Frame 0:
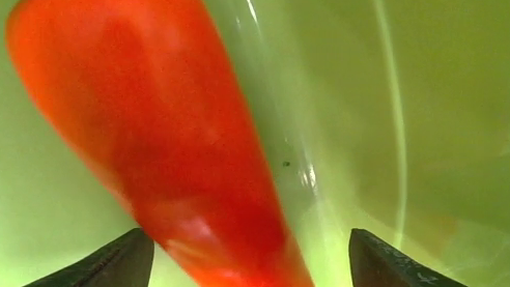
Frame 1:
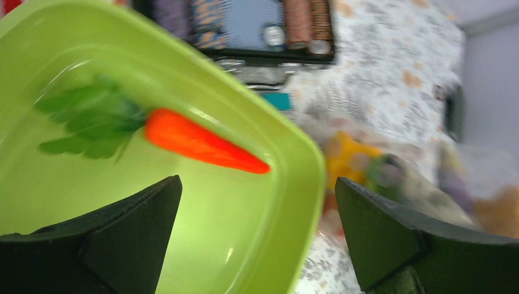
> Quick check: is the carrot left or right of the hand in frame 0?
left
